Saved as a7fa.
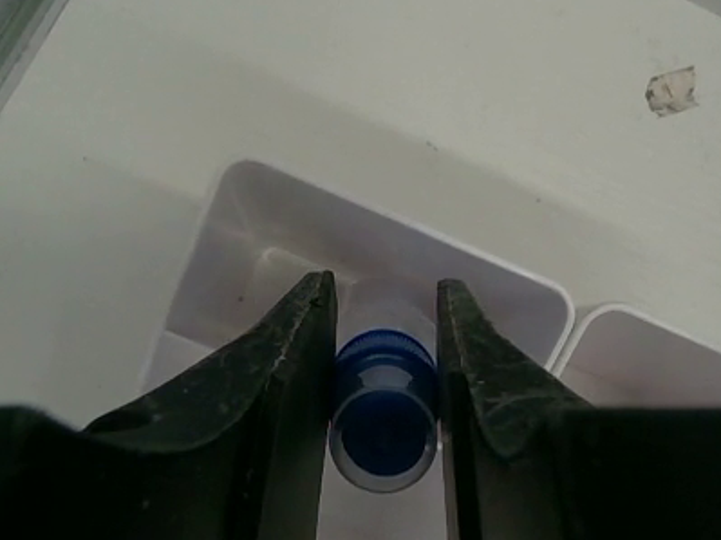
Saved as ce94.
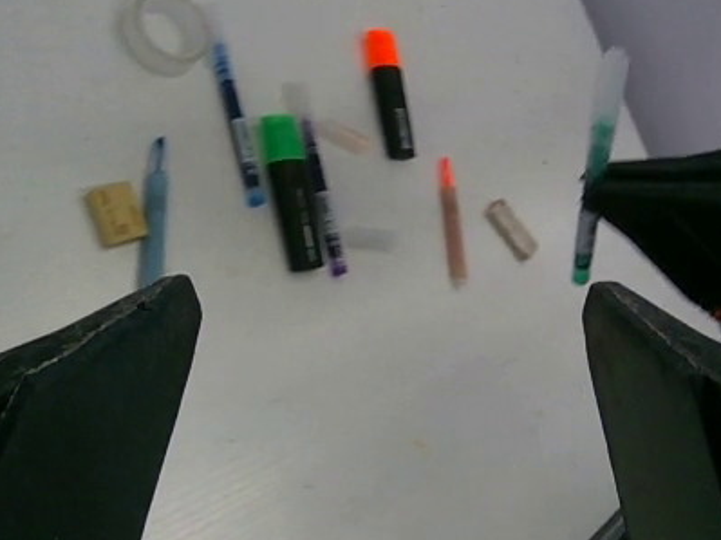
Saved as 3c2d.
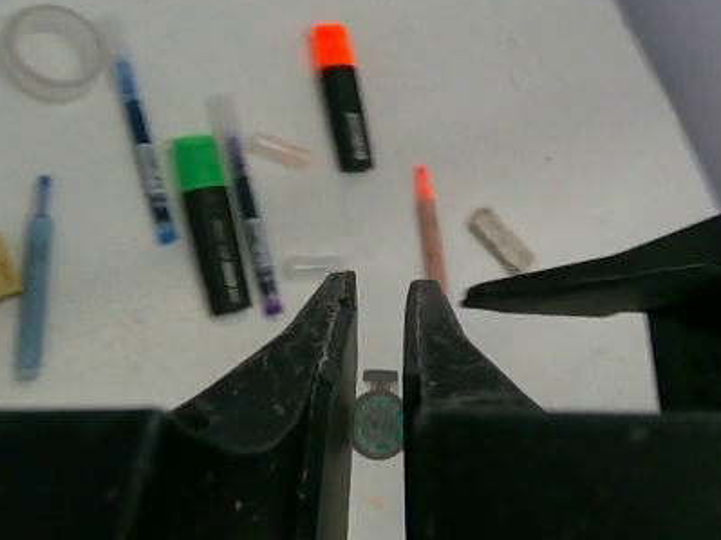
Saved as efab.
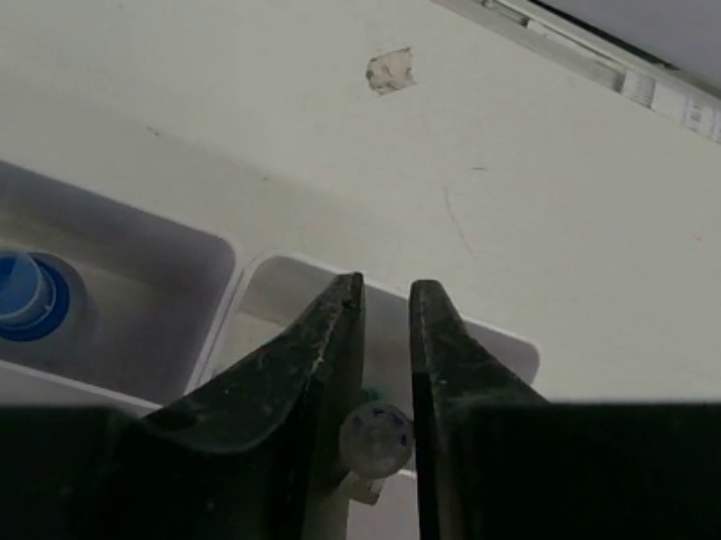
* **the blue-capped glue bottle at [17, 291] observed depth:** 17.9 cm
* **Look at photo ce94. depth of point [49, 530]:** 9.9 cm
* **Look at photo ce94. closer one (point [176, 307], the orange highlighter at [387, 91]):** point [176, 307]
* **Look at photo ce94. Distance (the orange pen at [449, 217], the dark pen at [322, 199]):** 12.2 cm
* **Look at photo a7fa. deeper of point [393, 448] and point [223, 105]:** point [223, 105]
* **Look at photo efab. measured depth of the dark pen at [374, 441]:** 10.6 cm
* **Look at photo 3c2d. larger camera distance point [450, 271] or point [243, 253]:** point [450, 271]
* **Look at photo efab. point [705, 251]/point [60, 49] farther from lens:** point [705, 251]
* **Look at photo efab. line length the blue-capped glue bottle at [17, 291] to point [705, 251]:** 37.4 cm
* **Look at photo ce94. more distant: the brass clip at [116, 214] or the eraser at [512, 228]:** the eraser
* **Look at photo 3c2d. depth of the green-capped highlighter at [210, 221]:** 40.9 cm
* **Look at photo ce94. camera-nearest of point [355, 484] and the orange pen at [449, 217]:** point [355, 484]
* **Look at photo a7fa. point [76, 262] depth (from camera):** 29.9 cm
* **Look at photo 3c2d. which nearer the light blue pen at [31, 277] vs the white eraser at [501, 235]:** the light blue pen
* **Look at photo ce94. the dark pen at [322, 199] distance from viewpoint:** 48.6 cm
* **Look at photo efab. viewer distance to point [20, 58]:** 31.2 cm
